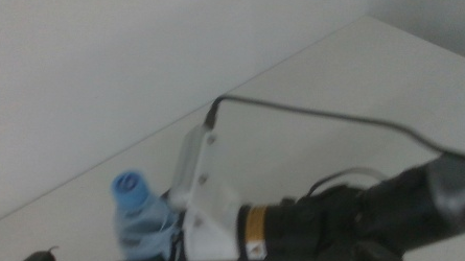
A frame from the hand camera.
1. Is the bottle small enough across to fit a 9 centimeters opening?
Yes
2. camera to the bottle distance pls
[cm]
It's about 41.6 centimeters away.
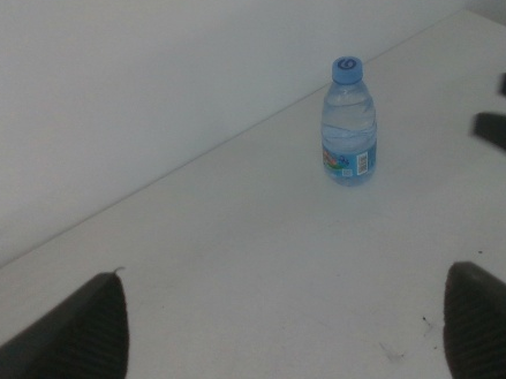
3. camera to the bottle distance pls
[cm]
It's about 56.1 centimeters away.
